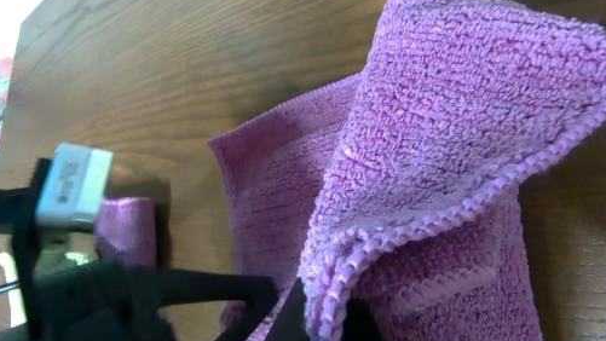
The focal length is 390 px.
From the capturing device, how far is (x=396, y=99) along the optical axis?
5.26 inches

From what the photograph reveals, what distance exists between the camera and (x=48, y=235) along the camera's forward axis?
0.553ft

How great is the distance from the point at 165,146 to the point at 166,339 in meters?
0.214

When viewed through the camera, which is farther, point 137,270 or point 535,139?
point 137,270

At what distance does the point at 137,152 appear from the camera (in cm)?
38.3

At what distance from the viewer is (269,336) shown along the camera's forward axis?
2.52 inches

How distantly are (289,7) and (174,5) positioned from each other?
0.544ft

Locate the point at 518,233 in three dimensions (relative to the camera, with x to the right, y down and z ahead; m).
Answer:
(0.082, 0.024, 0.146)

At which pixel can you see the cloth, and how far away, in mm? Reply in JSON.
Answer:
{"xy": [446, 151], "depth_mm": 117}

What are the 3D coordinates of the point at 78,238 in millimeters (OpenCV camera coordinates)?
(-97, 30, 175)

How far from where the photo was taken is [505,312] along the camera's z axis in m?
0.138

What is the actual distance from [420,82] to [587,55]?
0.160ft

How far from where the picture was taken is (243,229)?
0.808ft

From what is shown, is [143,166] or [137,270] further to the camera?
[143,166]

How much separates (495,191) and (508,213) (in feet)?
0.161

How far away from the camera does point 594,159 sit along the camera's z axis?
0.143 m

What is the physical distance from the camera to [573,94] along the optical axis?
0.110 metres

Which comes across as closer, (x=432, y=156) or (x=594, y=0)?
(x=432, y=156)
